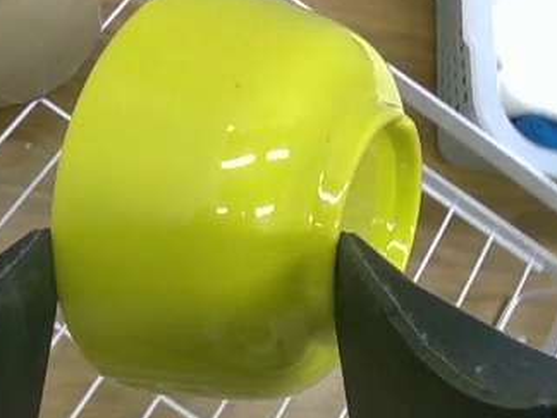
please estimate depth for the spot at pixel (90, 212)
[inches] It's 5.2 inches away.
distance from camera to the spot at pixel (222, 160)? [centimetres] 12.8 centimetres.
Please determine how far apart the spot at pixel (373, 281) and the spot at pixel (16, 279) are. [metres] Looks like 0.061 metres.
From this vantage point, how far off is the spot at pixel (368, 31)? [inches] Depth: 17.7 inches.
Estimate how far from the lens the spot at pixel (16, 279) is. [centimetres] Maybe 11.4 centimetres.
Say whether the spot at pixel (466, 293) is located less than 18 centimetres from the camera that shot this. No.
